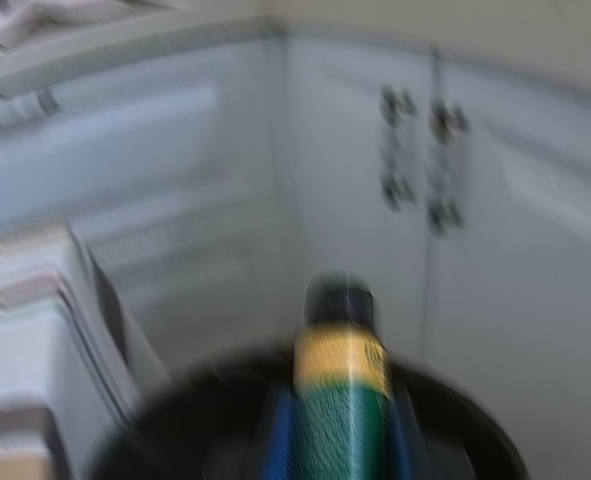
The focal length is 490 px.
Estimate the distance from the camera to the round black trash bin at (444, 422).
Approximately 11.7 in

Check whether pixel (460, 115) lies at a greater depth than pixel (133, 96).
Nope

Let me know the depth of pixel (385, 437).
Approximately 4.2 in

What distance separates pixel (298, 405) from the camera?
Approximately 4.5 in

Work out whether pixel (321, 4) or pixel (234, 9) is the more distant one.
Pixel (234, 9)

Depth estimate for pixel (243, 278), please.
Approximately 36.0 in

